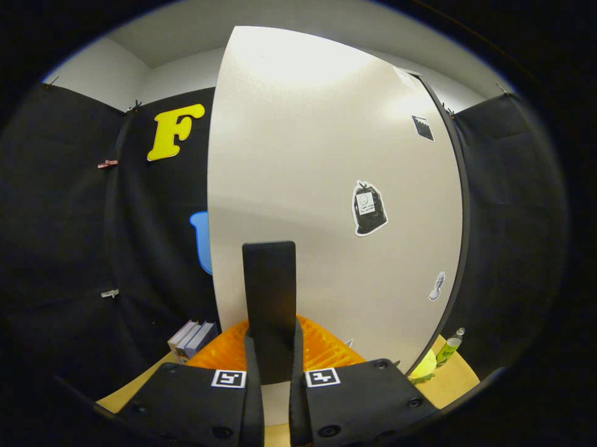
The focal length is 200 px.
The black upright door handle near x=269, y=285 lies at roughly 5 in from the camera.
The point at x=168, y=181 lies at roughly 27 in from the camera.
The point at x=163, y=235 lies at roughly 26 in from the camera.
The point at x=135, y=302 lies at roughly 24 in from the camera.
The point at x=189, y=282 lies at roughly 26 in from the camera.
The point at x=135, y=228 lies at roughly 25 in from the camera.
